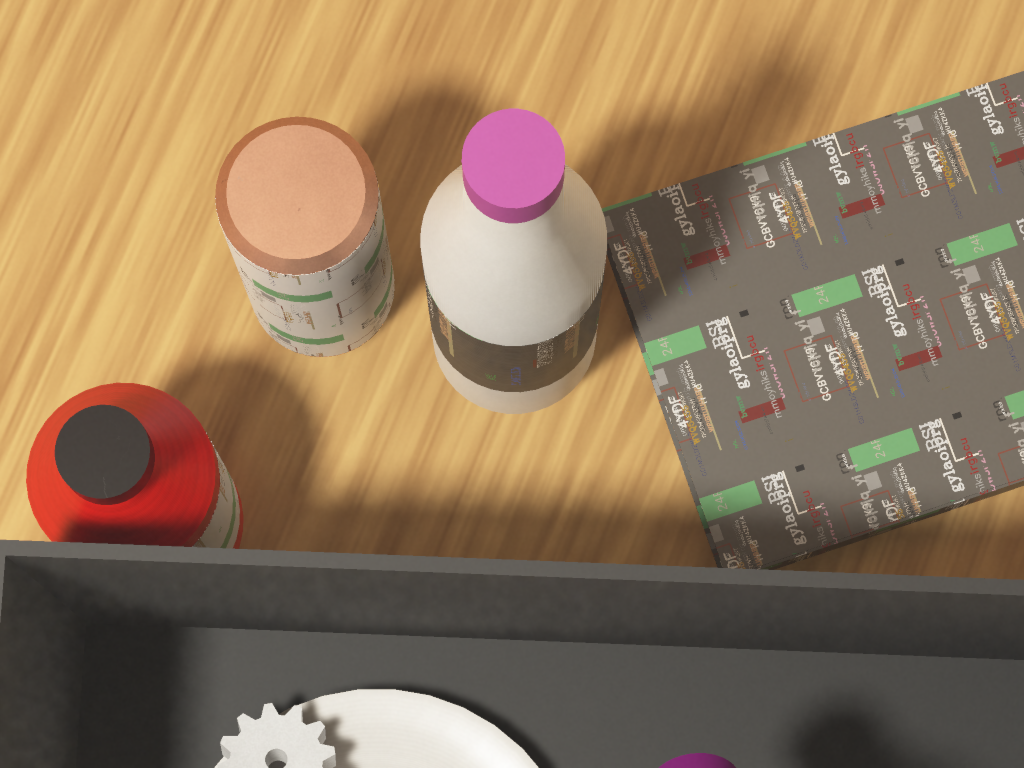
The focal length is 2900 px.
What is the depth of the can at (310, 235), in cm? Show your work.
Physical span ~ 5.1 cm
Edges: (233, 258), (383, 215)
Span in pixels = sqrt((383 - 233)**2 + (258 - 215)**2) = 156 px
Depth = focal length * physical span / span in pixels = 2900 * 5.1 / 156 = 94.8 cm
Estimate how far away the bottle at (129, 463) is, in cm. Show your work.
Physical span ~ 6.6 cm
Edges: (28, 459), (225, 467)
Span in pixels = sqrt((225 - 28)**2 + (467 - 459)**2) = 197 px
Depth = focal length * physical span / span in pixels = 2900 * 6.6 / 197 = 97.2 cm
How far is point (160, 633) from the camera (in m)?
1.04
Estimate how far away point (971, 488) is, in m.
1.03
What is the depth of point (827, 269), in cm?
105.0
